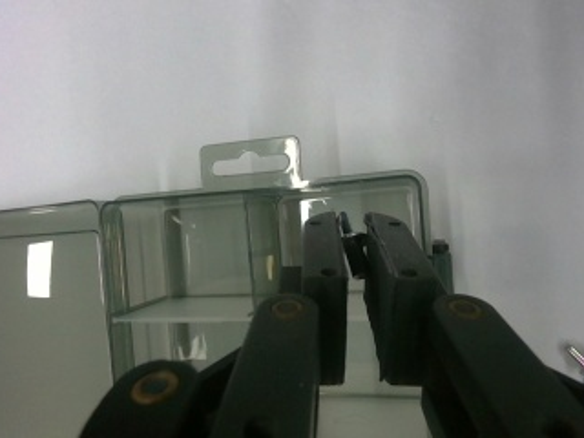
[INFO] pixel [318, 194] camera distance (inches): 7.1
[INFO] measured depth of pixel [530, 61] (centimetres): 15.7
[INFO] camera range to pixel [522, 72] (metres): 0.158
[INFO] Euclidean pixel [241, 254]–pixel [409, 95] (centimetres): 10.7
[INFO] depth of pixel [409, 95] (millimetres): 171
